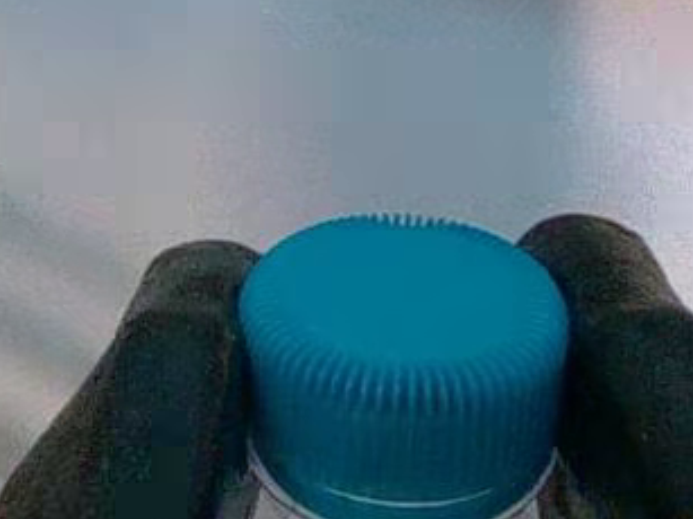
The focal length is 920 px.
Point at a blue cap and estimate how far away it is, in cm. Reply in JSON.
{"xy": [405, 373], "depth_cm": 7.0}
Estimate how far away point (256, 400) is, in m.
0.076
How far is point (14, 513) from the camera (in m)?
0.063
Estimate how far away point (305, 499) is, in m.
0.076
